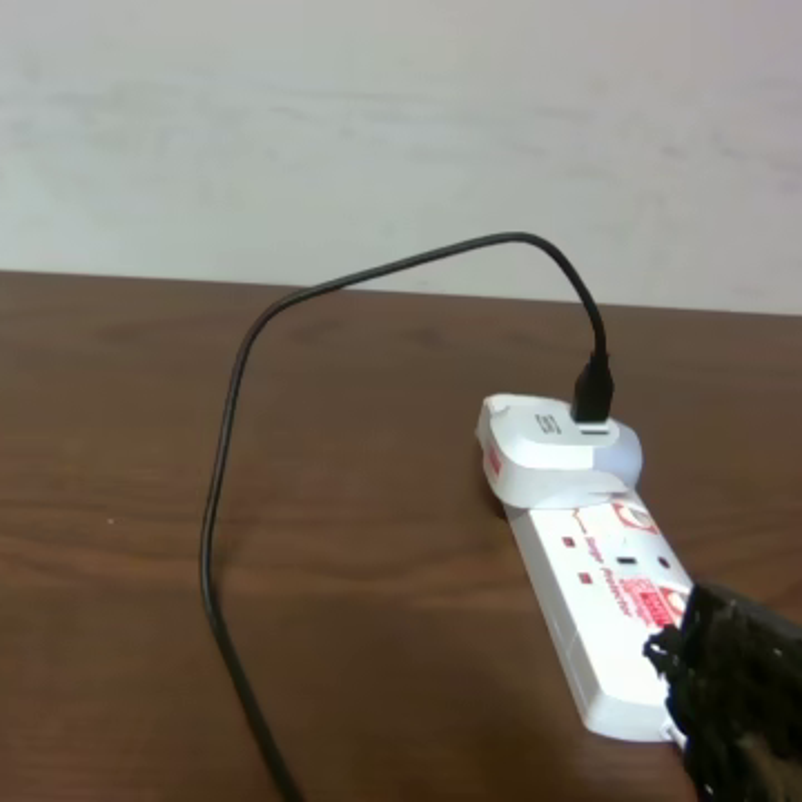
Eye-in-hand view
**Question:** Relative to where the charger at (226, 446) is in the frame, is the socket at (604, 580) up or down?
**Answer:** Down.

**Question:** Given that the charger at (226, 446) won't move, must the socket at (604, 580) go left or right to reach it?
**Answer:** Left.

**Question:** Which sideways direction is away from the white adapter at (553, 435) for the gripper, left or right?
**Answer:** Left.

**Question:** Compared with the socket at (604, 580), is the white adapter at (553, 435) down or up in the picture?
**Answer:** Up.

